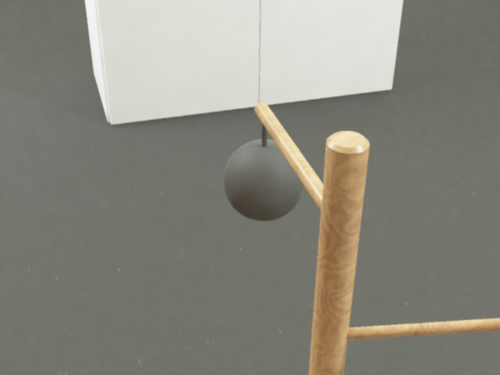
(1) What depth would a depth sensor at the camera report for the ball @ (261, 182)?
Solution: 440 mm
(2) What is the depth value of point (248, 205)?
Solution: 448 mm
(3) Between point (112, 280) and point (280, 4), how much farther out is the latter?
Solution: 303 mm
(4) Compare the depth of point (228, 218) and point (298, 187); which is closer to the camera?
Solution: Point (298, 187)
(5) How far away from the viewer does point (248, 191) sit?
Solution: 443 mm
